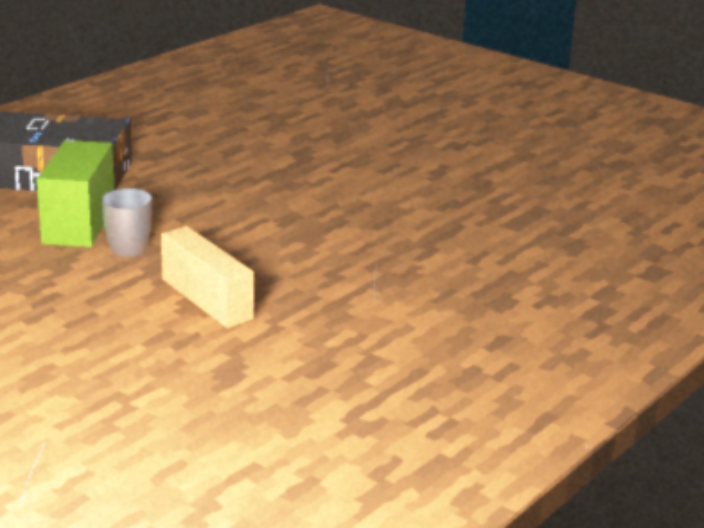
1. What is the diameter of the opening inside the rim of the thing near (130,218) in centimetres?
roughly 4.4 centimeters
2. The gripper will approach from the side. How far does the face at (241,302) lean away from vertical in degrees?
roughly 0 deg
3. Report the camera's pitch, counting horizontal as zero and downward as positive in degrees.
roughly 28 deg
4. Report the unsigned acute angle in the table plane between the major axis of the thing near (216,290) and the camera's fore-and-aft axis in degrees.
roughly 40 deg
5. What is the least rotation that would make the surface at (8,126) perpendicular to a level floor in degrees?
roughly 90 deg
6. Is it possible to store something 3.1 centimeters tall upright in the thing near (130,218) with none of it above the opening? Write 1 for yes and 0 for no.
1
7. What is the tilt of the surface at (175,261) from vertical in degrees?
roughly 0 deg
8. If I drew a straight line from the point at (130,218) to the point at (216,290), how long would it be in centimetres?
roughly 14.4 centimeters
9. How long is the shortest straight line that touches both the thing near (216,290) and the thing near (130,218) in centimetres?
roughly 5.0 centimeters
